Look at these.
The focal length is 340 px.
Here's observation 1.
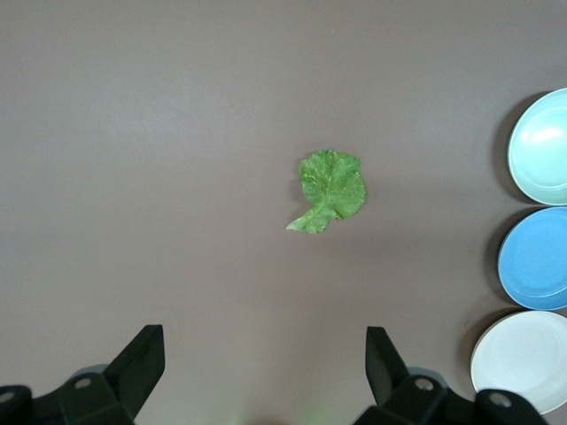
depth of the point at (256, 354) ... 680 mm
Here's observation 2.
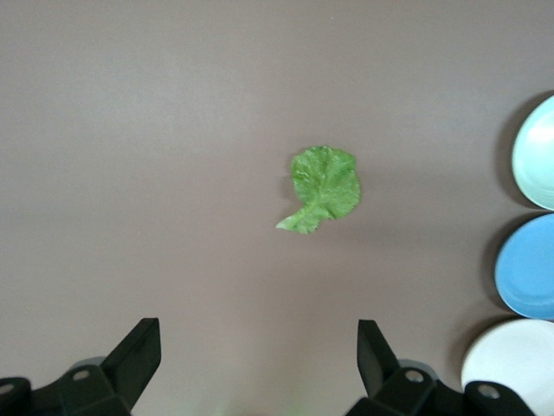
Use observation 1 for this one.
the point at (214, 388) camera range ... 694 mm
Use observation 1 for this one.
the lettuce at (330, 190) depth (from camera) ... 607 mm
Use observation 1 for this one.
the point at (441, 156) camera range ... 608 mm
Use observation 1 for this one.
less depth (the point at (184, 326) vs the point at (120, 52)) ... The point at (120, 52)
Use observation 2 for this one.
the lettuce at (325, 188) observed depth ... 563 mm
